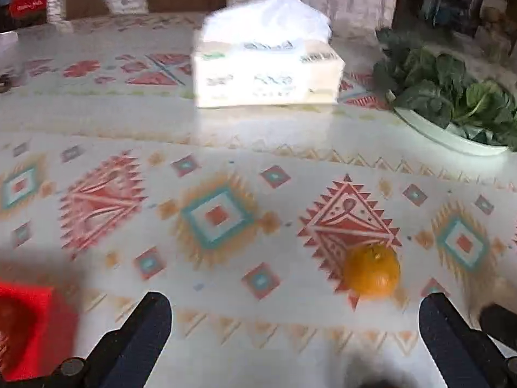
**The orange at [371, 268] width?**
3.3 cm

